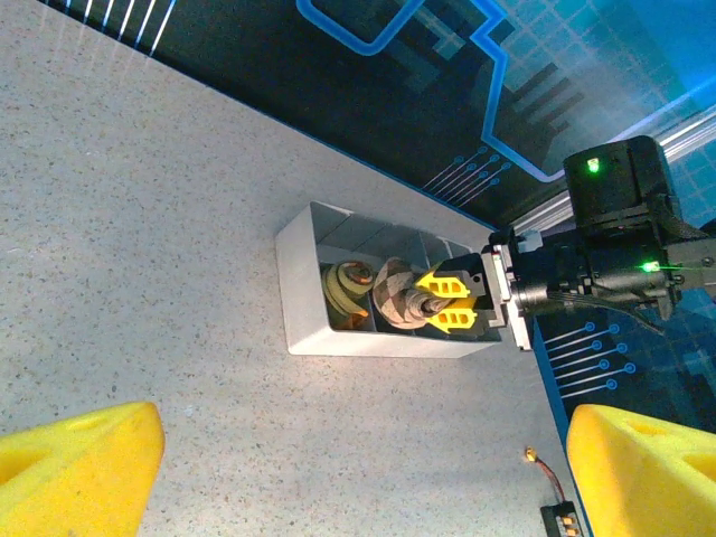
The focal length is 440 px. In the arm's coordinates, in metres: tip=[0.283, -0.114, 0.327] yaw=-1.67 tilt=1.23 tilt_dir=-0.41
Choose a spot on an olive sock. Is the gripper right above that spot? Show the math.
Olive sock: pixel (346, 290)
Spot straight below the gripper: (55, 532)
Gap right in the picture ≈ 0.161 m
Gap up in the picture ≈ 0.218 m
Picture right, in the arm's axes = (cos(yaw), sin(yaw)) = (cos(-1.67), sin(-1.67)) = (-0.099, -0.995)
Picture up, in the arm's axes = (-sin(yaw), cos(yaw)) = (0.995, -0.099)
Move = gap right × picture right + gap up × picture up = 0.161 × (-0.099, -0.995) + 0.218 × (0.995, -0.099) = (0.201, -0.182) m
Target = tip + move = (0.283, -0.114) + (0.201, -0.182) = (0.484, -0.296) m
Distance to move = √(0.201² + (-0.182)²) = 0.271 m
Lined up (within 0.02 m)? 0.271 ≥ 0.02, so no
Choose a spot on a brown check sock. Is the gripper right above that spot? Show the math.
Brown check sock: pixel (394, 294)
Spot straight below the gripper: (55, 532)
Gap right in the picture ≈ 0.199 m
Gap up in the picture ≈ 0.214 m
Picture right, in the arm's axes = (cos(yaw), sin(yaw)) = (cos(-1.67), sin(-1.67)) = (-0.099, -0.995)
Picture up, in the arm's axes = (-sin(yaw), cos(yaw)) = (0.995, -0.099)
Move = gap right × picture right + gap up × picture up = 0.199 × (-0.099, -0.995) + 0.214 × (0.995, -0.099) = (0.193, -0.219) m
Target = tip + move = (0.283, -0.114) + (0.193, -0.219) = (0.476, -0.333) m
Distance to move = √(0.193² + (-0.219)²) = 0.292 m
Lined up (within 0.02 m)? 0.292 ≥ 0.02, so no
